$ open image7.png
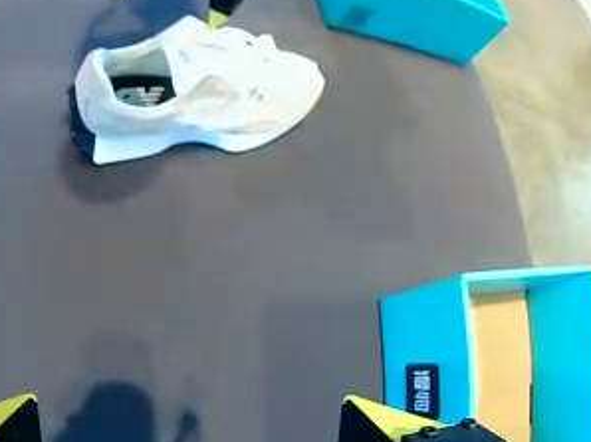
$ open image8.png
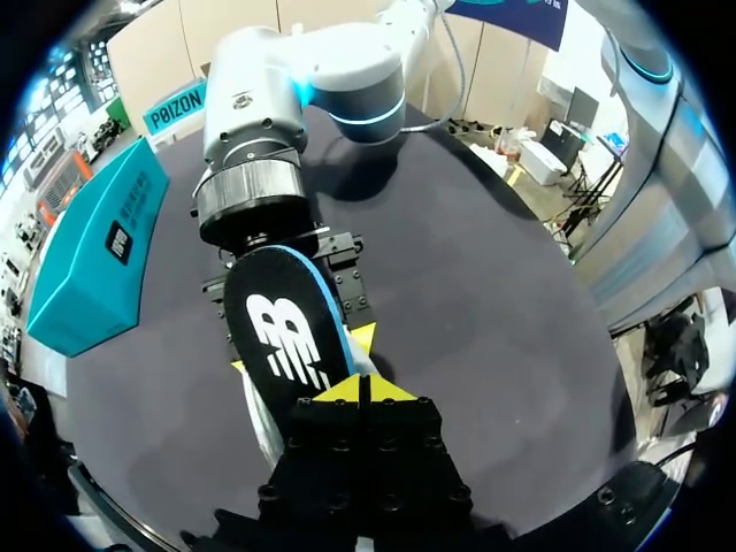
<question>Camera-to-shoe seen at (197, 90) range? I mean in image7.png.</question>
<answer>Close to 0.362 meters.</answer>
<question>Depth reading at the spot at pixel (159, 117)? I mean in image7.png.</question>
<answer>About 0.362 meters from the camera.</answer>
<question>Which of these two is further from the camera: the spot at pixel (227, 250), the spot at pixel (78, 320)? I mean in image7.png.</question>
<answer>The spot at pixel (227, 250) is farther.</answer>
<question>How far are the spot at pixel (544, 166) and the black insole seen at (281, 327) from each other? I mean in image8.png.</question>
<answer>Straight line: 2.325 meters.</answer>
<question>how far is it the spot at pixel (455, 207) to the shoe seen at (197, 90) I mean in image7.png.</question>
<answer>Best guess: 0.399 meters.</answer>
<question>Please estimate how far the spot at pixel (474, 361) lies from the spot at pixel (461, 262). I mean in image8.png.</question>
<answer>roughly 0.119 meters</answer>
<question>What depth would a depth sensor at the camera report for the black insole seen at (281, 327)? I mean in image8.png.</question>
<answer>About 0.111 meters.</answer>
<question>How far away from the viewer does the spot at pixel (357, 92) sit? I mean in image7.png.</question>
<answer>0.574 meters or so.</answer>
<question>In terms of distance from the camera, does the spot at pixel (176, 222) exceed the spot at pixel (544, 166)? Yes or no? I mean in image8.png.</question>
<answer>No</answer>
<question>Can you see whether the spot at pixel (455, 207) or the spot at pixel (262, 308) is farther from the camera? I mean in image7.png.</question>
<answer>The spot at pixel (455, 207) is the farther one.</answer>
